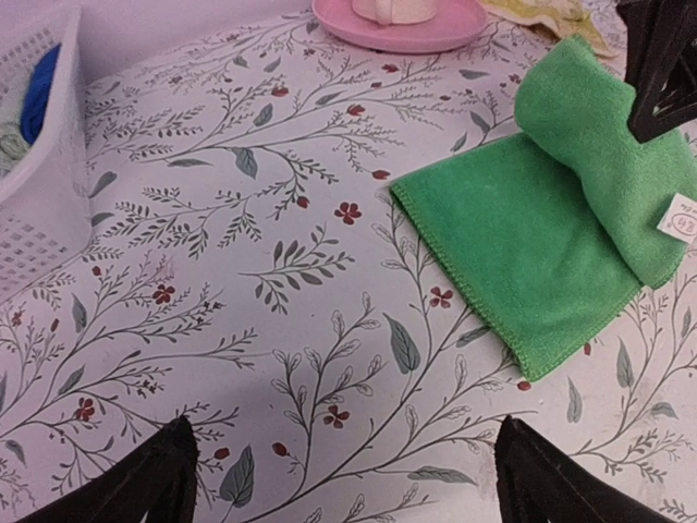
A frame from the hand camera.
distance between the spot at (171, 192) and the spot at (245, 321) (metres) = 0.123
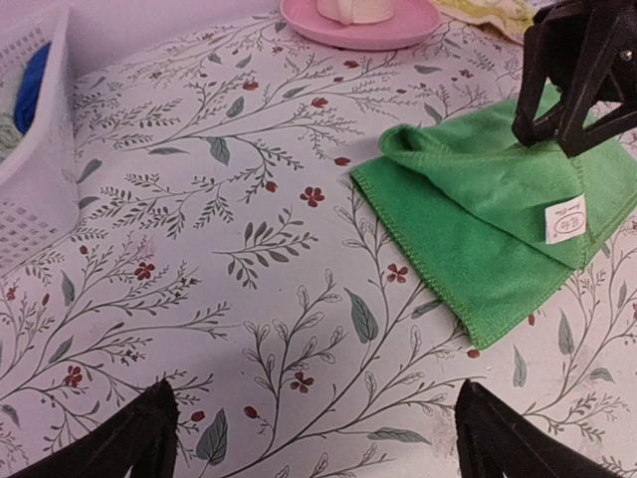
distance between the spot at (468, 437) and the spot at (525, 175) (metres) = 0.155
